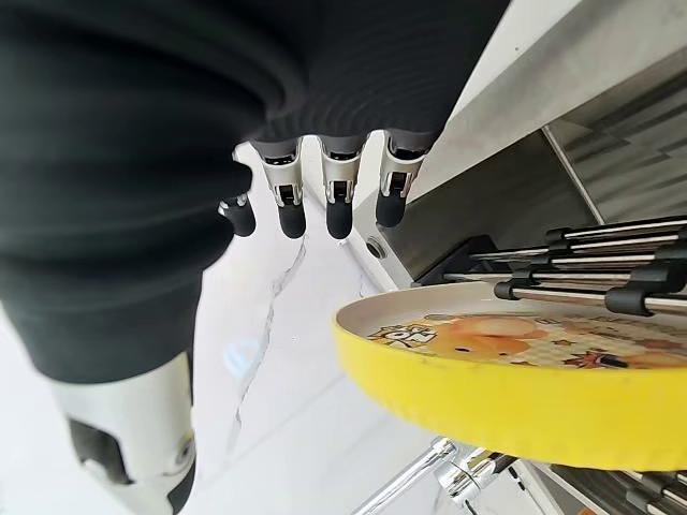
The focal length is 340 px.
Which object has the greater depth, pixel x=492, y=330 or pixel x=130, y=465? Use a full sentence.
=> Between pixel x=130, y=465 and pixel x=492, y=330, the one that lies farther from the camera is pixel x=492, y=330.
What's the distance to pixel x=141, y=440 from the camera position? Measure in millimeters. No need to be exact. Use a full sentence.
=> The range from the camera to pixel x=141, y=440 is 69 millimeters.
Which is farther out, pixel x=250, y=297 or pixel x=389, y=172? Use a full sentence.
=> Between pixel x=389, y=172 and pixel x=250, y=297, the one that lies farther from the camera is pixel x=250, y=297.
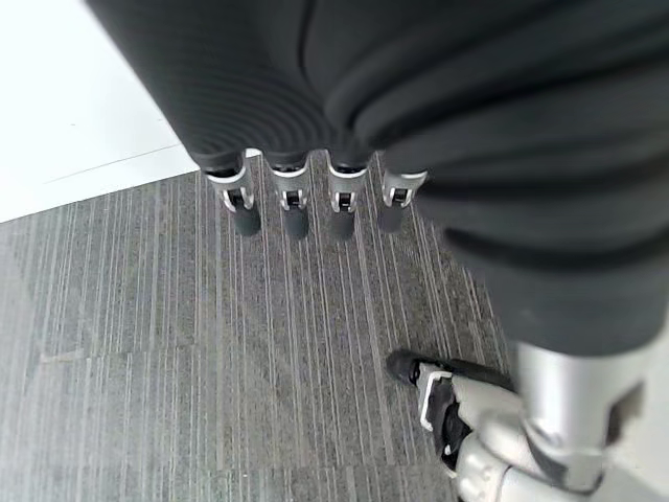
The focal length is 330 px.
Which object has the greater depth, pixel x=266, y=205 or pixel x=238, y=42? Use a full sentence.
=> Between pixel x=238, y=42 and pixel x=266, y=205, the one that lies farther from the camera is pixel x=266, y=205.
What's the distance to pixel x=428, y=403 from the camera position? Measure in millimeters. No need to be exact. Use a full sentence.
=> The range from the camera to pixel x=428, y=403 is 410 millimeters.
Which is farther out, pixel x=385, y=430 or pixel x=143, y=66? Use a full sentence.
=> Between pixel x=143, y=66 and pixel x=385, y=430, the one that lies farther from the camera is pixel x=385, y=430.
